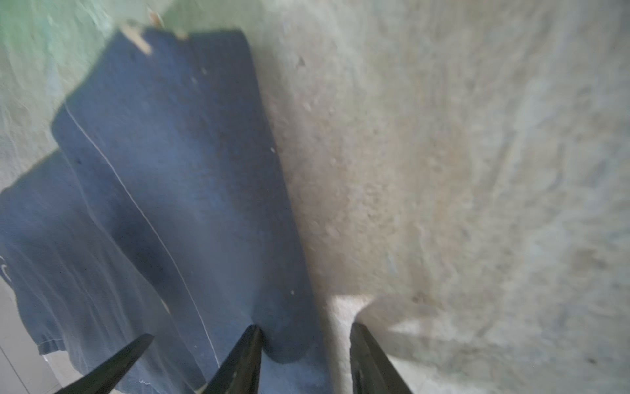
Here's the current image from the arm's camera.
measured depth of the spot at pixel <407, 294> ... 80 mm.
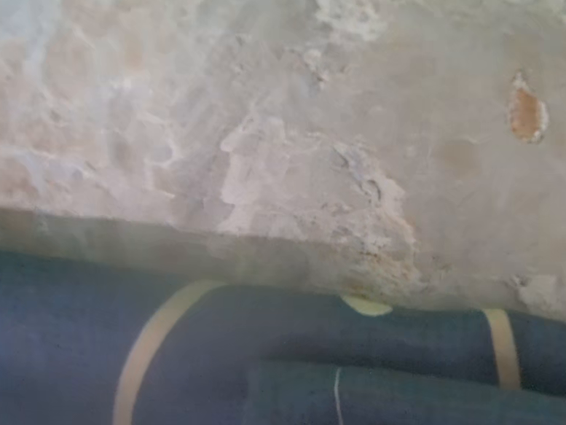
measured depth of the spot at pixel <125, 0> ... 114 mm.
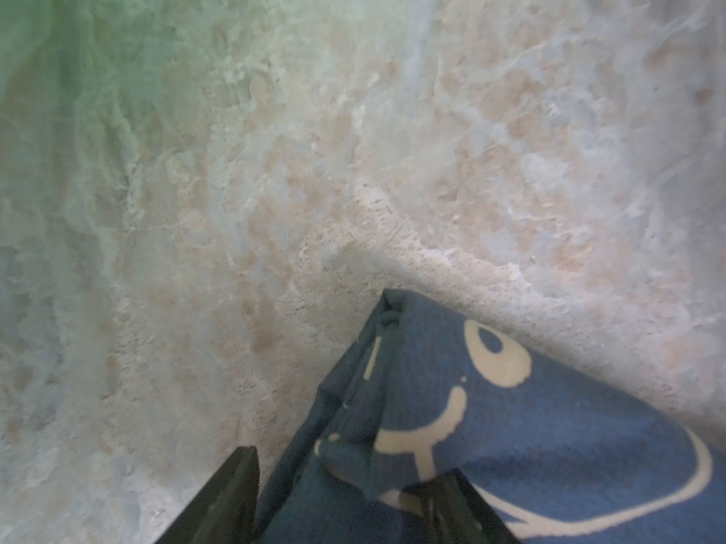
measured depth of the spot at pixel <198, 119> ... 82 mm.
